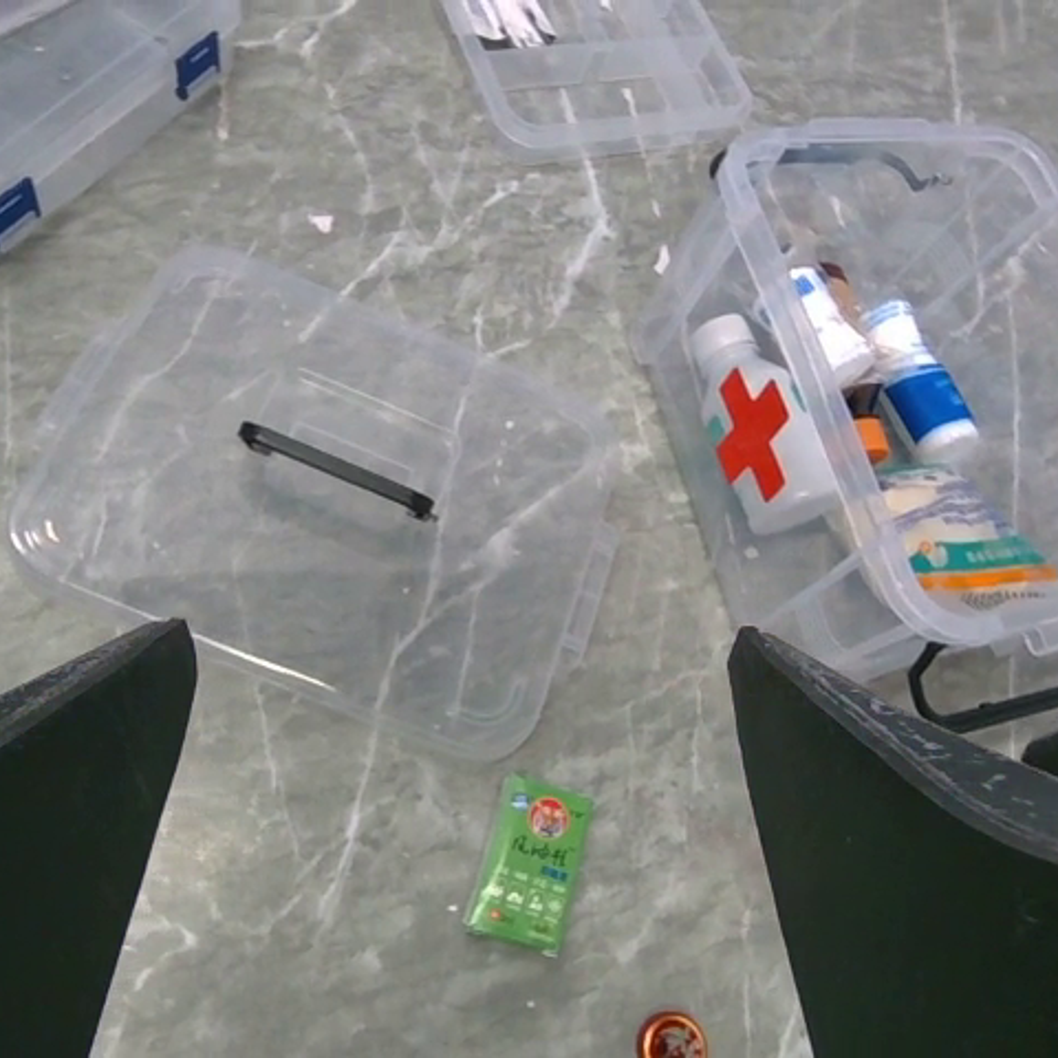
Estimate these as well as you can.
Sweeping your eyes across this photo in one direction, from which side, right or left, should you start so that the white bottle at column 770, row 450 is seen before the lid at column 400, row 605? right
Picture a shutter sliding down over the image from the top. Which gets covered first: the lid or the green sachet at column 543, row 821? the lid
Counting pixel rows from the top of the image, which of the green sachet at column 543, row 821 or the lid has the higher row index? the green sachet
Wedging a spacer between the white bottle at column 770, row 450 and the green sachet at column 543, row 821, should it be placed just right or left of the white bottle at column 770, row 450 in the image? left
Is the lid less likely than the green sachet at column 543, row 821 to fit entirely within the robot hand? yes
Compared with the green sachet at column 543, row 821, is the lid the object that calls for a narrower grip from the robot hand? no
